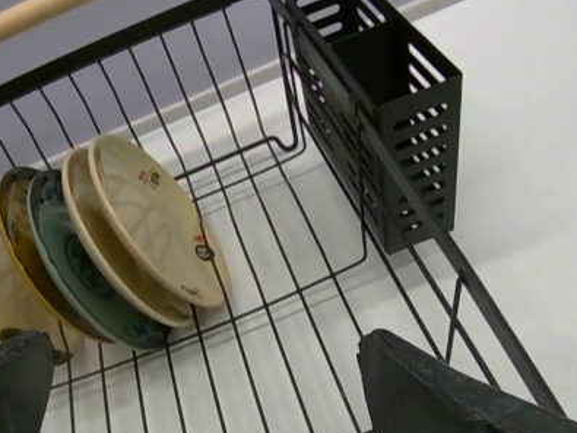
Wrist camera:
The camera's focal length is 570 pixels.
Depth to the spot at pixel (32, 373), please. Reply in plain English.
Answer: 126 mm.
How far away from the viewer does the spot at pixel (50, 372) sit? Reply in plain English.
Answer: Maybe 142 mm.
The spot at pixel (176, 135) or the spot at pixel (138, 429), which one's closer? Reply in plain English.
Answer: The spot at pixel (138, 429) is closer.
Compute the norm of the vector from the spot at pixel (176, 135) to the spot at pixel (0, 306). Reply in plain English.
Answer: About 271 mm, straight-line.
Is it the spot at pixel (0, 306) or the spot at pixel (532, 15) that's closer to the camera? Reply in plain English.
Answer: The spot at pixel (0, 306) is in front.
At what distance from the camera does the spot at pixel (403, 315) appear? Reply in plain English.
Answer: About 402 mm from the camera.
